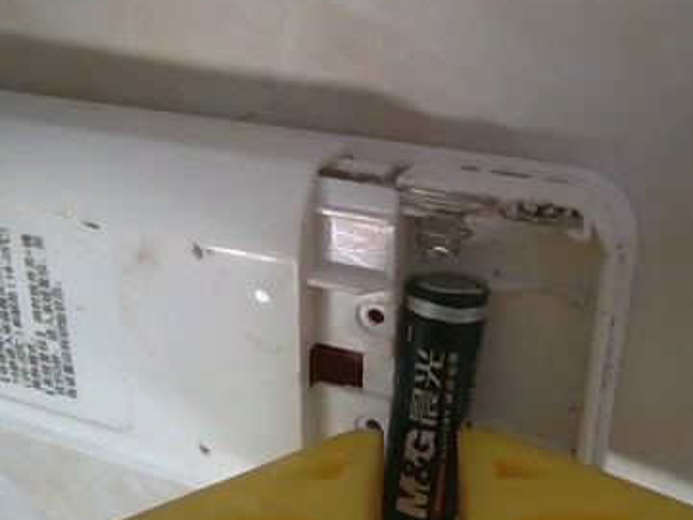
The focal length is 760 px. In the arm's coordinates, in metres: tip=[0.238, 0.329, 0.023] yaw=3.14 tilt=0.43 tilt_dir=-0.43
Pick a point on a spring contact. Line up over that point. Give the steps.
Spring contact: pixel (444, 227)
Where the gripper would land: (420, 465)
Error right in the image ≈ -0.001 m
Error up in the image ≈ 0.028 m
Image right, in the arm's axes = (cos(yaw), sin(yaw)) = (cos(3.14), sin(3.14)) = (-1.000, 0.002)
Image up, in the arm's axes = (-sin(yaw), cos(yaw)) = (-0.002, -1.000)
Move = error right × image right + error up × image up = -0.001 × (-1.000, 0.002) + 0.028 × (-0.002, -1.000) = (0.001, -0.028) m
New position = tip + move = (0.238, 0.329) + (0.001, -0.028) = (0.239, 0.301) m
Length of the move = √(0.001² + (-0.028)²) = 0.028 m
Lined up to begin with (within 0.02 m)? 0.028 ≥ 0.02, so no
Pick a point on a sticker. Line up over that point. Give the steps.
Sticker: pixel (8, 309)
Where the gripper would land: (420, 465)
Error right in the image ≈ -0.061 m
Error up in the image ≈ 0.013 m
Image right, in the arm's axes = (cos(yaw), sin(yaw)) = (cos(3.14), sin(3.14)) = (-1.000, 0.002)
Image up, in the arm's axes = (-sin(yaw), cos(yaw)) = (-0.002, -1.000)
Move = error right × image right + error up × image up = -0.061 × (-1.000, 0.002) + 0.013 × (-0.002, -1.000) = (0.061, -0.013) m
New position = tip + move = (0.238, 0.329) + (0.061, -0.013) = (0.299, 0.316) m
Length of the move = √(0.061² + (-0.013)²) = 0.062 m
Lined up to begin with (within 0.02 m)? 0.062 ≥ 0.02, so no
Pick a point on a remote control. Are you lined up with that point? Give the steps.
Remote control: pixel (129, 290)
Where the gripper would land: (420, 465)
Error right in the image ≈ -0.038 m
Error up in the image ≈ 0.020 m
Image right, in the arm's axes = (cos(yaw), sin(yaw)) = (cos(3.14), sin(3.14)) = (-1.000, 0.002)
Image up, in the arm's axes = (-sin(yaw), cos(yaw)) = (-0.002, -1.000)
Move = error right × image right + error up × image up = -0.038 × (-1.000, 0.002) + 0.020 × (-0.002, -1.000) = (0.038, -0.020) m
New position = tip + move = (0.238, 0.329) + (0.038, -0.020) = (0.276, 0.309) m
Length of the move = √(0.038² + (-0.020)²) = 0.043 m
Lined up (within 0.02 m)? 0.043 ≥ 0.02, so no
